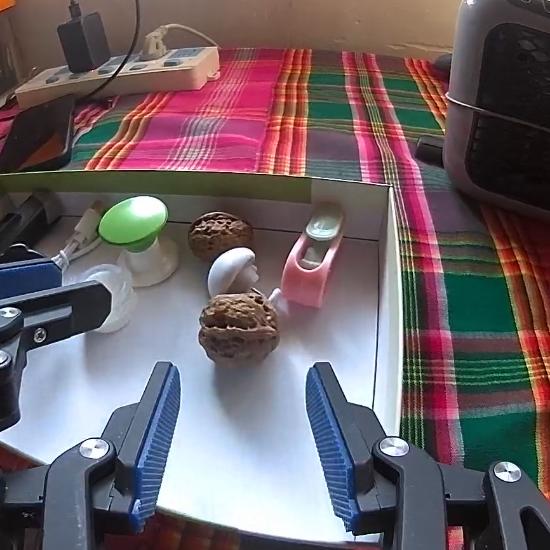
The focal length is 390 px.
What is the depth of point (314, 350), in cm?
15.4
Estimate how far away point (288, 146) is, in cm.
26.2
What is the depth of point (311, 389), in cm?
11.0
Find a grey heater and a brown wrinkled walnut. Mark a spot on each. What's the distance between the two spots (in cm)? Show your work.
Grey heater: at (543, 96), depth ≈ 13.7 cm
Brown wrinkled walnut: at (236, 323), depth ≈ 13.8 cm
Offset in the image plane ≈ 18.8 cm
Depth offset = 13.8 - 13.7 = 0.1 cm
Distance = √(offset in the image plane² + depth offset²) = √(18.8² + 0.1²) = 18.8 cm
